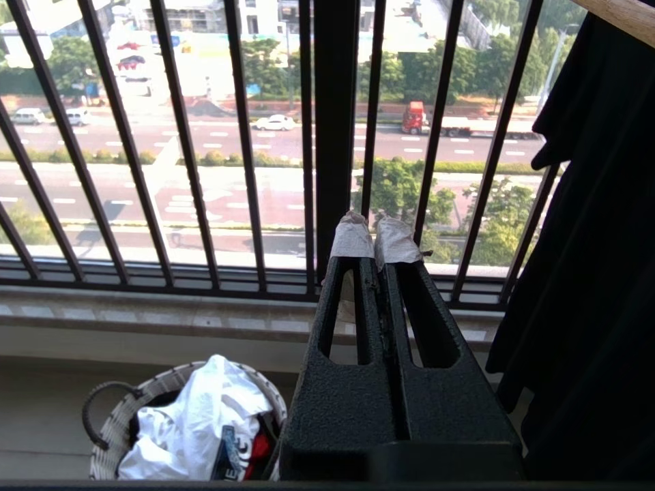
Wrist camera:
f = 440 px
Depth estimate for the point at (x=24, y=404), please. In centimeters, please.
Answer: 129.3 cm.
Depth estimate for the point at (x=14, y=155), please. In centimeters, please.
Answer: 97.8 cm.
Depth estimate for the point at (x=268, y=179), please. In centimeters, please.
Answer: 101.4 cm.
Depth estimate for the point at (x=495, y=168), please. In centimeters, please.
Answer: 92.0 cm.
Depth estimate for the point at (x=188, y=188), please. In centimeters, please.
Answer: 103.7 cm.
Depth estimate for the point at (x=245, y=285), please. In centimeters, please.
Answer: 119.7 cm.
